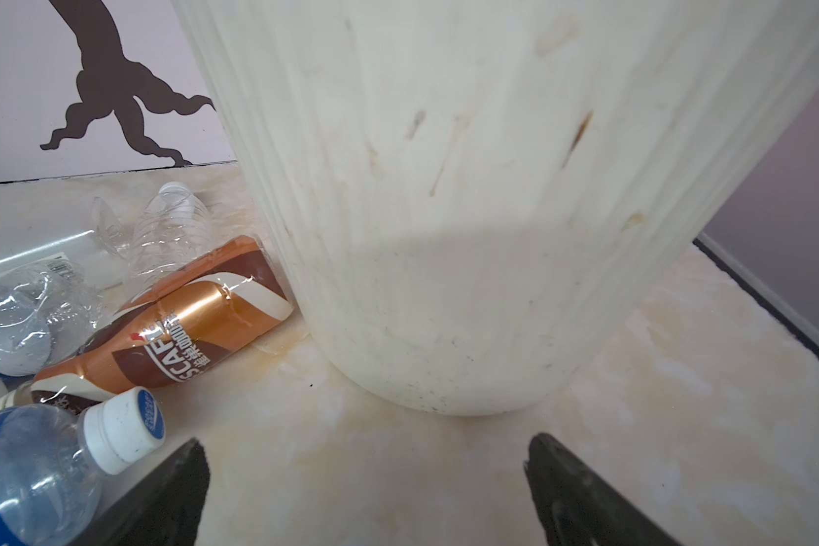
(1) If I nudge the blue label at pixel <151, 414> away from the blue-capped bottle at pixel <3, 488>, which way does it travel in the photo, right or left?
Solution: right
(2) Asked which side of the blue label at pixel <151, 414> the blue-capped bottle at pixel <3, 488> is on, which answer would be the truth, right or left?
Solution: left
